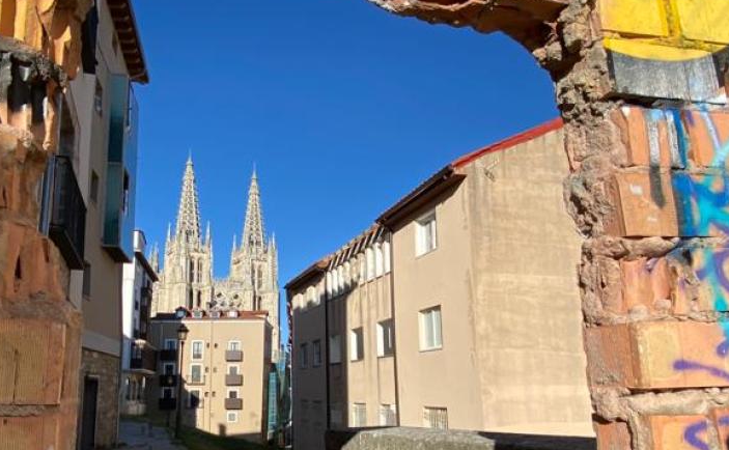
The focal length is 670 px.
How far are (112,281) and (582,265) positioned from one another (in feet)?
62.1

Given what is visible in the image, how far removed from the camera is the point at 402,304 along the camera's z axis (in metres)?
18.2

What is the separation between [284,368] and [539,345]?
42600 mm

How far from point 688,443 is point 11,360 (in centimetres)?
208

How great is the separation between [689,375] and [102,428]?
18117 mm

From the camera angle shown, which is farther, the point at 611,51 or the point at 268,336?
the point at 268,336

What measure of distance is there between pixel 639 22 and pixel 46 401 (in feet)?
8.00

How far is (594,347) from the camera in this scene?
248cm

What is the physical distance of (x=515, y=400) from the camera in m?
14.8

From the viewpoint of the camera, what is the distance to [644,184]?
249 centimetres

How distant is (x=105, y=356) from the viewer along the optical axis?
1814 centimetres

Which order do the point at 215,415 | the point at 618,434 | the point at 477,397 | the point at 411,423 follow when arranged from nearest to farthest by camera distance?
the point at 618,434
the point at 477,397
the point at 411,423
the point at 215,415

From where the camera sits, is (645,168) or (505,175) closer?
(645,168)

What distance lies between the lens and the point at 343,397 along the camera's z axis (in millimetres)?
22633

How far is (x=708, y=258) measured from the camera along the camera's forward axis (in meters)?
2.50

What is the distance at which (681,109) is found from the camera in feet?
8.61

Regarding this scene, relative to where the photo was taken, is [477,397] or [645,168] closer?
[645,168]

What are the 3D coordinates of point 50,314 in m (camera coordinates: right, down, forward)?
(-0.87, 0.25, 1.78)

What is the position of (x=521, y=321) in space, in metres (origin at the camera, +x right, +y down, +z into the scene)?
(3.36, 2.12, 15.22)

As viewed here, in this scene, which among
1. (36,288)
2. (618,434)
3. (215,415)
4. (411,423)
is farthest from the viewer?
(215,415)

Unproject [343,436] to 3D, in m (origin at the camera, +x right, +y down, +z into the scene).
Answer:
(-0.25, 2.35, 7.50)

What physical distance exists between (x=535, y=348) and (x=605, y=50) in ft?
43.5

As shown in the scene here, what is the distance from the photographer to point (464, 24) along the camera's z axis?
2720mm
